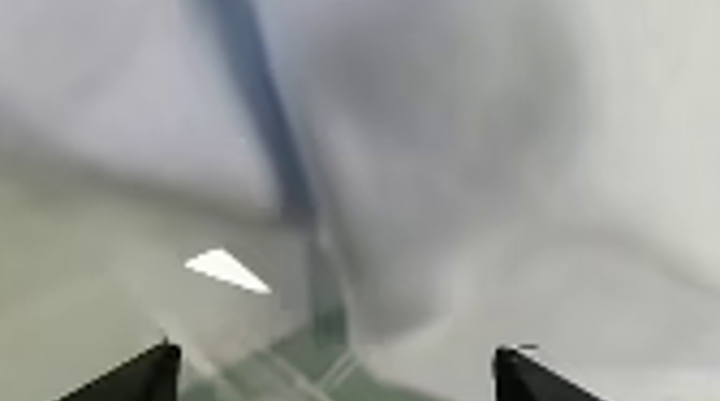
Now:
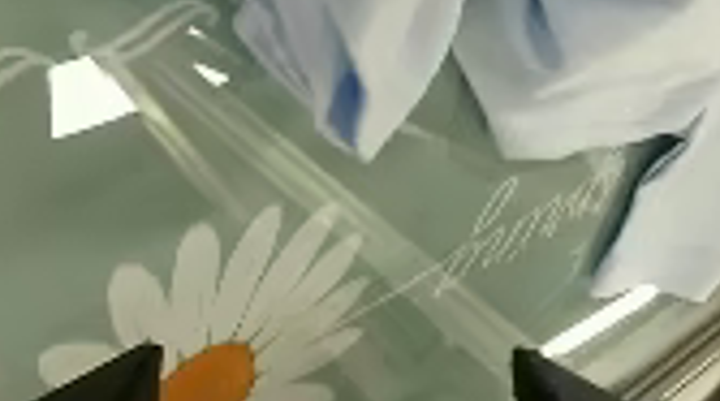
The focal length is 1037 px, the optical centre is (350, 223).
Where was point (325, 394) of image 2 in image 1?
out of view
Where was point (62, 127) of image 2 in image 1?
out of view
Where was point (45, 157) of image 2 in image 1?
out of view
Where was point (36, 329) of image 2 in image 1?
out of view
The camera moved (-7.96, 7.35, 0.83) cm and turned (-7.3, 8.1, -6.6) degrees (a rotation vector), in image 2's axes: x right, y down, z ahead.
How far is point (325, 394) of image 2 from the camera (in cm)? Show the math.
Same point in image 1: out of view, so can't triangulate
Estimated depth ~ 32.8 cm
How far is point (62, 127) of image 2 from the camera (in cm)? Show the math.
Same point in image 1: out of view, so can't triangulate
Estimated depth ~ 20.3 cm
